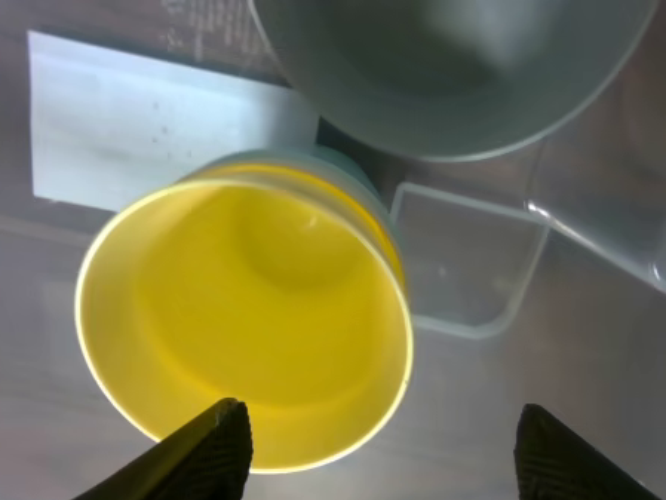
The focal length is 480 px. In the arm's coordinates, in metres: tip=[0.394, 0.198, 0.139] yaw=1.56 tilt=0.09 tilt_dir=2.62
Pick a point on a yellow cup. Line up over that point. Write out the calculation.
Yellow cup: pixel (241, 303)
Spot straight below the gripper: (365, 231)
Offset right in the image ≈ -0.047 m
Offset up in the image ≈ -0.009 m
Image right, in the arm's axes = (cos(yaw), sin(yaw)) = (cos(1.56), sin(1.56)) = (0.011, 1.000)
Image up, in the arm's axes = (-sin(yaw), cos(yaw)) = (-1.000, 0.011)
Move = offset right × image right + offset up × image up = -0.047 × (0.011, 1.000) + (-0.009) × (-1.000, 0.011) = (0.008, -0.047) m
Goal = tip + move = (0.394, 0.198) + (0.008, -0.047) = (0.402, 0.151) m
Length of the move = √(0.008² + (-0.047)²) = 0.048 m
Lined up already (within 0.02 m)? 0.048 ≥ 0.02, so no
